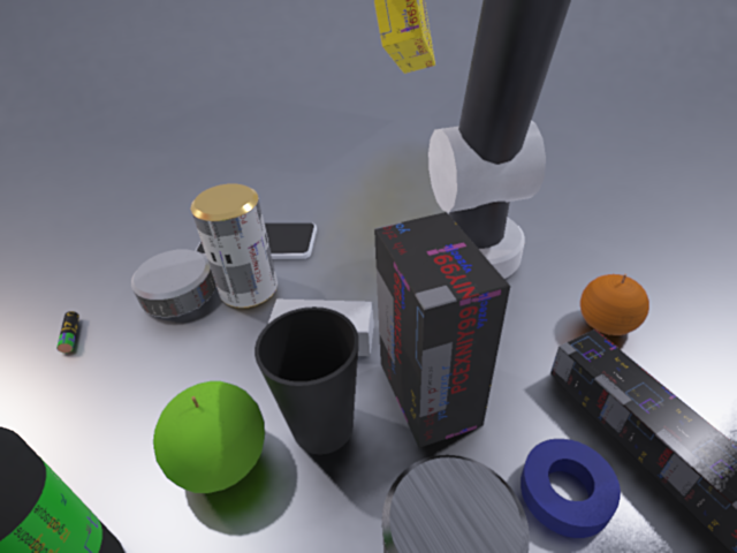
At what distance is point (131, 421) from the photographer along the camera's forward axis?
42.3cm

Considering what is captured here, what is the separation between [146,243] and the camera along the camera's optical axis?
0.632 metres

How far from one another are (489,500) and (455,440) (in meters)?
0.148

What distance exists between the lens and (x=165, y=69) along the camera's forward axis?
1225mm

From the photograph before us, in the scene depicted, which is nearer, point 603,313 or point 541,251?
point 603,313

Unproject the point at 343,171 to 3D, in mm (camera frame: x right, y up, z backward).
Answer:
(-40, 168, -761)

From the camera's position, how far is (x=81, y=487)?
1.240 ft

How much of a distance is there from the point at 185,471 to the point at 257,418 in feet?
0.193

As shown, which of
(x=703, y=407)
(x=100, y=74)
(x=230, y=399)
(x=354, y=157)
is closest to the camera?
(x=230, y=399)

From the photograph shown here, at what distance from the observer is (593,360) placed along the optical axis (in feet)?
1.317

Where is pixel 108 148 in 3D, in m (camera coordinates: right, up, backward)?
(-0.474, 0.235, -0.871)

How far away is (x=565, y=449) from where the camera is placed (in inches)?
14.29

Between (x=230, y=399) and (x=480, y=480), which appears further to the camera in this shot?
(x=230, y=399)

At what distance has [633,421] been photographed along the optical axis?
363mm

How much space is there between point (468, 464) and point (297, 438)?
165mm

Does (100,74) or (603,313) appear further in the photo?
(100,74)

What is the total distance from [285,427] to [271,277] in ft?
0.580

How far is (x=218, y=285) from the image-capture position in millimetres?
515

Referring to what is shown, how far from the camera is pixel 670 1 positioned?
1.531m

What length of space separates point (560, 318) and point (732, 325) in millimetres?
166

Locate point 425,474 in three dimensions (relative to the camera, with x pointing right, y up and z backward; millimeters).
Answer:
(31, -107, -259)

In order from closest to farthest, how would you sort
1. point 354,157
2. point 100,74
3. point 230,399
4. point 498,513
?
point 498,513 → point 230,399 → point 354,157 → point 100,74

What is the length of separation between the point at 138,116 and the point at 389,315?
0.859 metres
